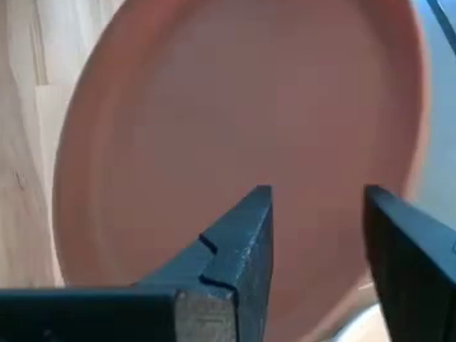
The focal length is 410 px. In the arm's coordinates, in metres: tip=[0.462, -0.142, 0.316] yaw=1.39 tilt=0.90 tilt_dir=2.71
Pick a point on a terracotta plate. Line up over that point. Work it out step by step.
Terracotta plate: pixel (240, 107)
Spot straight below the gripper: (282, 239)
Gap right in the picture ≈ -0.015 m
Gap up in the picture ≈ 0.058 m
Picture right, in the arm's axes = (cos(yaw), sin(yaw)) = (cos(1.39), sin(1.39)) = (0.180, 0.984)
Picture up, in the arm's axes = (-sin(yaw), cos(yaw)) = (-0.984, 0.180)
Move = gap right * picture right + gap up * picture up = -0.015 * (0.180, 0.984) + 0.058 * (-0.984, 0.180) = (-0.060, -0.004) m
New position = tip + move = (0.462, -0.142) + (-0.060, -0.004) = (0.402, -0.146) m
Length of the move = sqrt((-0.060)^2 + (-0.004)^2) = 0.060 m
Lined up to begin with (within 0.02 m)? 0.060 >= 0.02, so no
